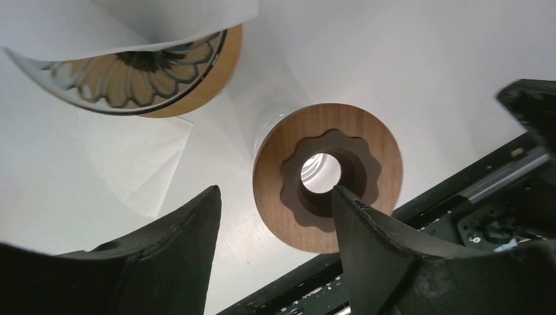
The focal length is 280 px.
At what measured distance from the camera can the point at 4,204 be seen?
0.297m

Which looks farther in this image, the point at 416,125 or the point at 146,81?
the point at 416,125

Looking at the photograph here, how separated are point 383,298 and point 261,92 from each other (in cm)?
25.9

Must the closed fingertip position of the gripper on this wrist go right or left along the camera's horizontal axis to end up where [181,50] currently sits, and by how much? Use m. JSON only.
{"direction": "left", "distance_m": 0.054}

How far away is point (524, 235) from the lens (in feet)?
1.151

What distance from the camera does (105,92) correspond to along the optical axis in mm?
147

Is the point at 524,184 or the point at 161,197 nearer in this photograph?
the point at 161,197

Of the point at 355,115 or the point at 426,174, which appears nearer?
the point at 355,115

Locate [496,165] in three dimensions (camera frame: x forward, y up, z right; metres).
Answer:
(0.362, -0.009, 0.282)

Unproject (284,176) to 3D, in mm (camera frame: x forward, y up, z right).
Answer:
(175, -11, 3)

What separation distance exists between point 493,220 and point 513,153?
3.56 inches

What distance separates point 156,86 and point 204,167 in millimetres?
170

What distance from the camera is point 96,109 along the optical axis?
0.461ft

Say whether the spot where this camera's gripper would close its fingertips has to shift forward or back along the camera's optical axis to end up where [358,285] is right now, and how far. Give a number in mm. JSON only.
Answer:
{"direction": "back", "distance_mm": 49}

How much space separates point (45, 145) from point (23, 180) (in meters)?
0.046

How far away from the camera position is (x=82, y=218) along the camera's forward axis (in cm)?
31.0

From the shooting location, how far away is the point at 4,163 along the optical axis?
289 mm

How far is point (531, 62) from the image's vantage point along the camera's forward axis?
33.7cm

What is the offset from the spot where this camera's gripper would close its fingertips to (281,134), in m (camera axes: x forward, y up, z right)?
(0.021, 0.032, 0.003)

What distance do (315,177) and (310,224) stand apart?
0.501 ft

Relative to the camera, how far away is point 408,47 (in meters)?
0.315

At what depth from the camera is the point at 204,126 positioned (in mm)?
306

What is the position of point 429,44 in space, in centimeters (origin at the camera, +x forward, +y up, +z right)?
(31.7, 12.9, 17.1)

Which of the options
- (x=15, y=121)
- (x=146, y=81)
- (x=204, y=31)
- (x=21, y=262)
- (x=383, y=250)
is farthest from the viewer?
(x=15, y=121)

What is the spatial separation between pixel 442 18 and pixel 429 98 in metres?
0.089

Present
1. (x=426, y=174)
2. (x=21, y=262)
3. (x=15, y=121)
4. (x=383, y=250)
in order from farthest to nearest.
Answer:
(x=426, y=174) → (x=15, y=121) → (x=383, y=250) → (x=21, y=262)

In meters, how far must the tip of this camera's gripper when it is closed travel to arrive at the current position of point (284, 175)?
0.027
